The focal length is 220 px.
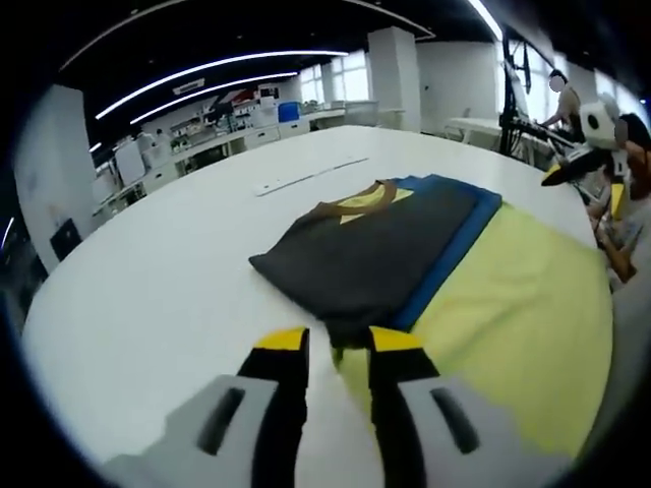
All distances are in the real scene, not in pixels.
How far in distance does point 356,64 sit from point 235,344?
236.05 inches

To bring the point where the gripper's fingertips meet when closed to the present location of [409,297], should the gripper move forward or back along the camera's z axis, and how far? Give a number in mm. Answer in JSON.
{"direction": "forward", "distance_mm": 45}

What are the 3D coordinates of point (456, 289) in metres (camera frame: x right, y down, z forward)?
(0.111, 0.043, 0.172)

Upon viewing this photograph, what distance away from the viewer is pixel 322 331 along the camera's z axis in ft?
0.526

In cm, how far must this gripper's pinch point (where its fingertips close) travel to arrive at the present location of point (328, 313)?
4.2

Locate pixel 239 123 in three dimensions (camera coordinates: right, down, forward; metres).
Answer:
(-2.508, -3.108, 4.628)

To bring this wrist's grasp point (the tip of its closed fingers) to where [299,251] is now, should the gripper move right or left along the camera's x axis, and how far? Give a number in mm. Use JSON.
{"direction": "left", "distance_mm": 37}

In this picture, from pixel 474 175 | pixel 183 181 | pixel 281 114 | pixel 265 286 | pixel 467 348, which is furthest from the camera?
pixel 281 114

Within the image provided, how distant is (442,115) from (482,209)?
4783 mm

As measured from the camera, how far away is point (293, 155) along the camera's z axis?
2.092 ft

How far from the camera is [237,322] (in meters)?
0.173

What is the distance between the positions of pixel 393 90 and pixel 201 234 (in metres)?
4.370

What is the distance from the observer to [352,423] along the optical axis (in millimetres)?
100

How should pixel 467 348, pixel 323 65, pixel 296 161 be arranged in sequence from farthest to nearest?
pixel 323 65 > pixel 296 161 > pixel 467 348

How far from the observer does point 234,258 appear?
251mm

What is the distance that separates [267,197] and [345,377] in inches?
13.61

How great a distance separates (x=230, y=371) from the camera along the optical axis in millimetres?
133

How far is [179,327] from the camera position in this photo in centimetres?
16.7

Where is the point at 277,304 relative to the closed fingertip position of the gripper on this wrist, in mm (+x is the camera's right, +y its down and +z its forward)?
(-51, 7, 63)

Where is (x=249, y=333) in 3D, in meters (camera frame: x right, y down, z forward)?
(-0.074, 0.079, 0.163)

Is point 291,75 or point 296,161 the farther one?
point 291,75

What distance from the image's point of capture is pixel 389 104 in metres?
3.544

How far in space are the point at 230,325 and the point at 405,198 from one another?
28.3 centimetres

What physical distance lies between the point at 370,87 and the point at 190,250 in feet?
16.698

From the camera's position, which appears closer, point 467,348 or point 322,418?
point 322,418

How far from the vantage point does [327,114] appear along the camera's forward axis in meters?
2.604

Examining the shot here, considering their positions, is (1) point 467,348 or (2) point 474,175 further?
(2) point 474,175
